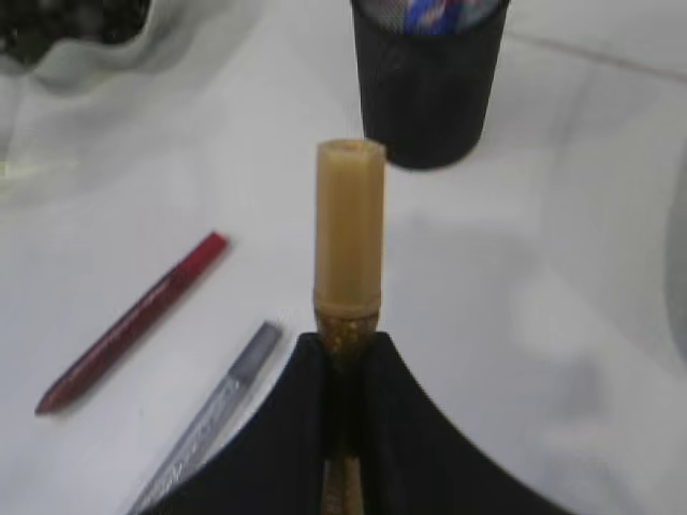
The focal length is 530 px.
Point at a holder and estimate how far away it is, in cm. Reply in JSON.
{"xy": [429, 90], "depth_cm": 27.4}
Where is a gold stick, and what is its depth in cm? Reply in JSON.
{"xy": [351, 225], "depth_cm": 9.9}
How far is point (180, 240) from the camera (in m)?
0.34
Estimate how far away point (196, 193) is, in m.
0.36
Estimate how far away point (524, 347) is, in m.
0.29
